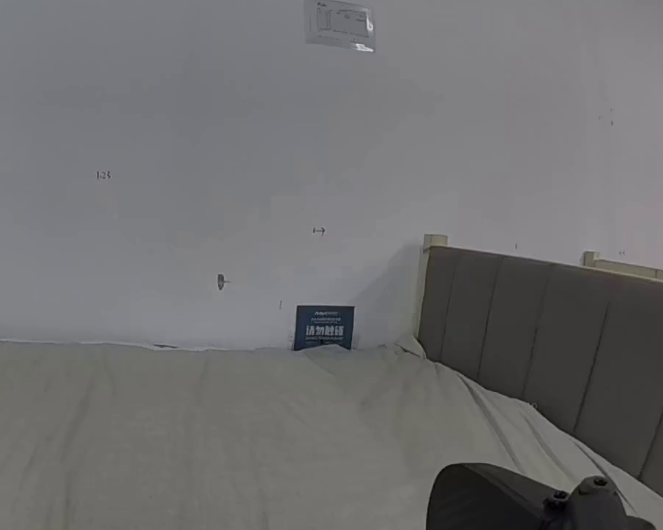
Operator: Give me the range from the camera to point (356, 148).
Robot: 1208 millimetres
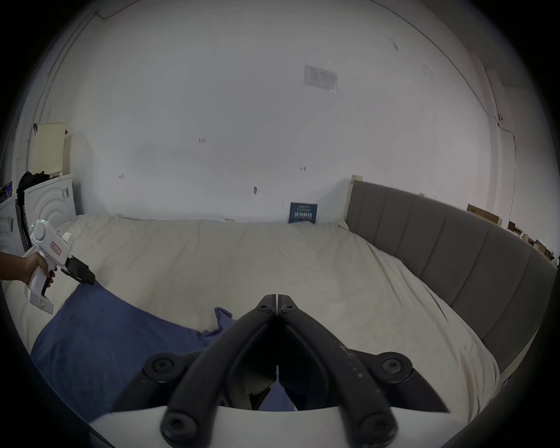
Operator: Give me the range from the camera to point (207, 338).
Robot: 247 millimetres
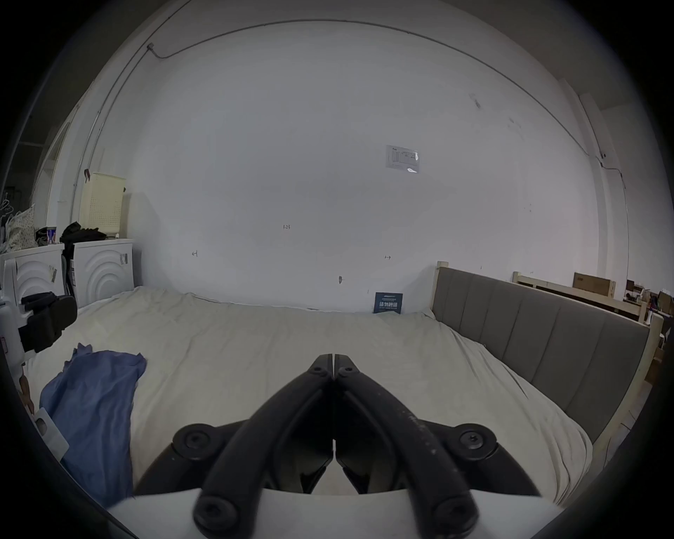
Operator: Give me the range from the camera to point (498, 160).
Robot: 1102 millimetres
